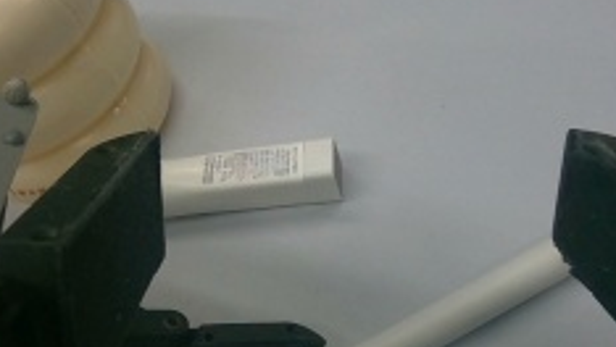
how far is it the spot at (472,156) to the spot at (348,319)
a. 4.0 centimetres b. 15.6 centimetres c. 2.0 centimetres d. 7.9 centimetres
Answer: d
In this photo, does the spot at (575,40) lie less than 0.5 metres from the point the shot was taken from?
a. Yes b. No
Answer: a
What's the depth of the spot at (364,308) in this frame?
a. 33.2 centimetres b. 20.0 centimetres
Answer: b
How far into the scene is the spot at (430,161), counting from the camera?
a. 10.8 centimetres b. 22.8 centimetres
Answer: b
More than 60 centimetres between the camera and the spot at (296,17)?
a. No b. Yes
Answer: a
